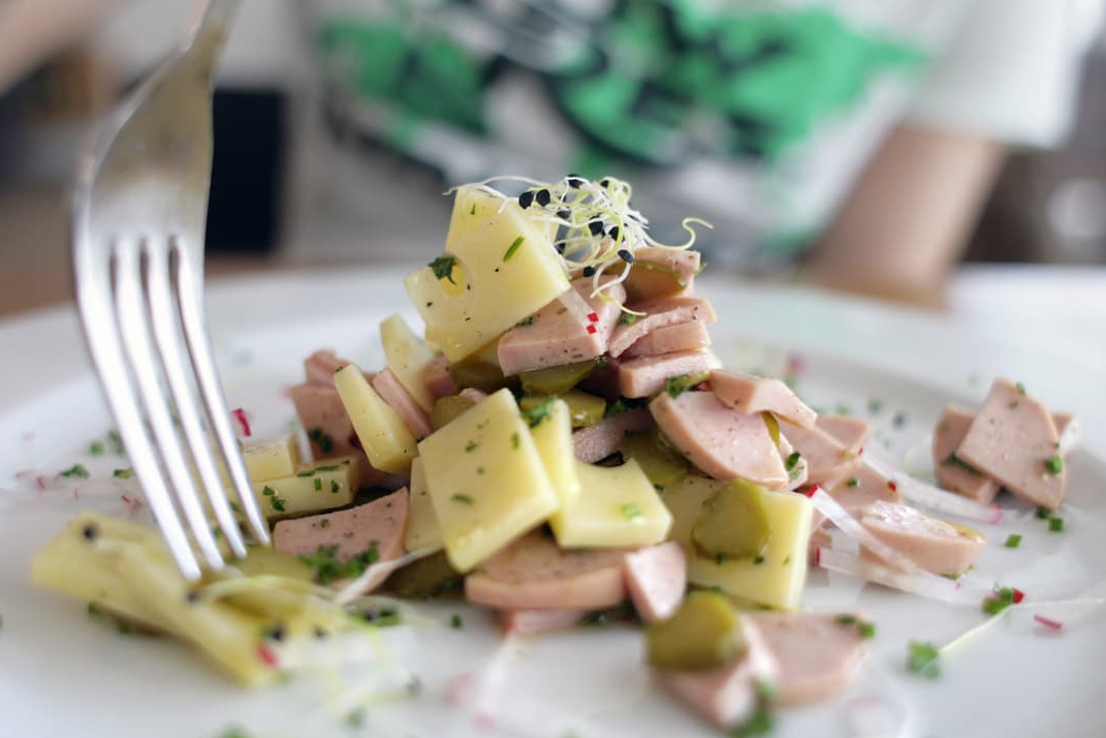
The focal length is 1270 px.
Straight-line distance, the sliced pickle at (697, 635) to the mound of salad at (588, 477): 3.4 centimeters.
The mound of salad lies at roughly 18.6 centimeters from the camera.
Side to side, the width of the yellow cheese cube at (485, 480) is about 2.4 centimeters.
